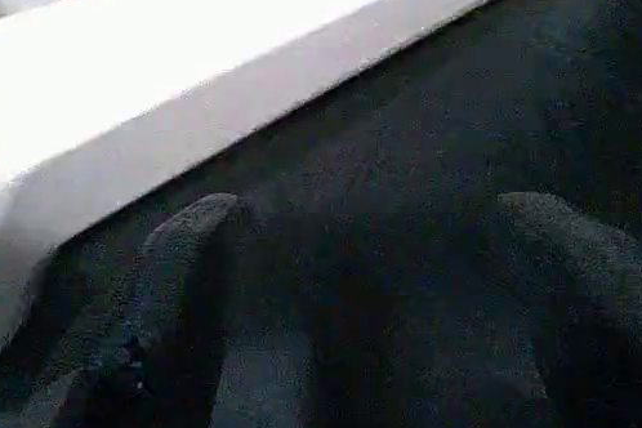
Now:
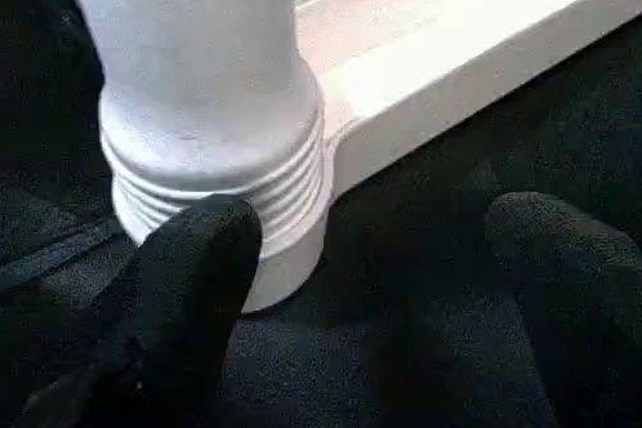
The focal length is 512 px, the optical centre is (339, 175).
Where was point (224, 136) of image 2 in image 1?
out of view
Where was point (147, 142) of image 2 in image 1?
out of view
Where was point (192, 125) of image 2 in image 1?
out of view
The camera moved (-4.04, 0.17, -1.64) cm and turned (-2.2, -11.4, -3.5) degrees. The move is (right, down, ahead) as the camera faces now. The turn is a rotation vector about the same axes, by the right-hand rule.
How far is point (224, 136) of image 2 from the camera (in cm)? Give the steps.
In image 1: out of view, so can't triangulate
Depth by eye: about 12.0 cm
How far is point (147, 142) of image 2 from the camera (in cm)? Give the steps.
In image 1: out of view, so can't triangulate
Depth by eye: about 11.8 cm
